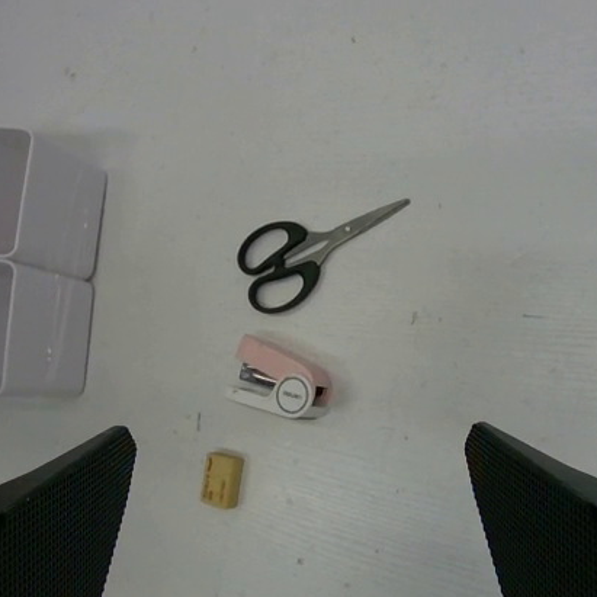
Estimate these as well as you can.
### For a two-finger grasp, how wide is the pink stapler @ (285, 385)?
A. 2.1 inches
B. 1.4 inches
B

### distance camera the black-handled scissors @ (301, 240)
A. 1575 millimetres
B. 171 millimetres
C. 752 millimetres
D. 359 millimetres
D

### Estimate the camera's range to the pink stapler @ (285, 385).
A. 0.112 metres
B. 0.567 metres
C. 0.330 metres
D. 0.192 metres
C

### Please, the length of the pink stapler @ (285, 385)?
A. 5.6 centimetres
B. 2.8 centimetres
A

